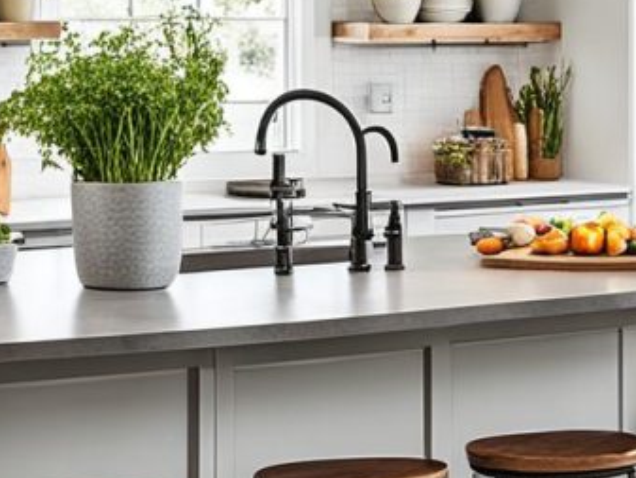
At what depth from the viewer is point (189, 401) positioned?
4.38m

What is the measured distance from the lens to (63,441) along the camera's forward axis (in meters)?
4.24

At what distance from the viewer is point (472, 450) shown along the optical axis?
4.30 metres

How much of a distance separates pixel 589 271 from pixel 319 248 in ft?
4.71

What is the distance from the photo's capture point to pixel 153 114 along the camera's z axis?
450cm

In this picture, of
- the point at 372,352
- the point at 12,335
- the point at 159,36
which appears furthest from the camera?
the point at 159,36

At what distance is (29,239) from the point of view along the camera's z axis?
6797 millimetres

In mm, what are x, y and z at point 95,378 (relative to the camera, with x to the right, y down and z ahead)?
(-456, 286, 4253)

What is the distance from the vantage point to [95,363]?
4252 millimetres

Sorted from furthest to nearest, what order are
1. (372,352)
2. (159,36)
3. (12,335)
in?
(159,36), (372,352), (12,335)

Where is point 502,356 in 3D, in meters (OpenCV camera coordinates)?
(0.43, 0.27, 4.80)

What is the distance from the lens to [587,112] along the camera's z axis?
27.6 ft

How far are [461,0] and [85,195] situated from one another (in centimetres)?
395

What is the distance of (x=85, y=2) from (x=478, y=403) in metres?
3.34

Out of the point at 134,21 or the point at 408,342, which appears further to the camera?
the point at 134,21

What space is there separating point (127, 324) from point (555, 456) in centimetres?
91

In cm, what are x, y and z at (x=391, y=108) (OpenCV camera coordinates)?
(29, -52, 831)

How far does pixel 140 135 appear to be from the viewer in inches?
178

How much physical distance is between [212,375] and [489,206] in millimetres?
3573

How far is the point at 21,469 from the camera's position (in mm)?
4194

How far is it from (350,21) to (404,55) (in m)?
0.30

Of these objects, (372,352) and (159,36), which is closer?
(372,352)

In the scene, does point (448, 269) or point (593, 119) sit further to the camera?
point (593, 119)
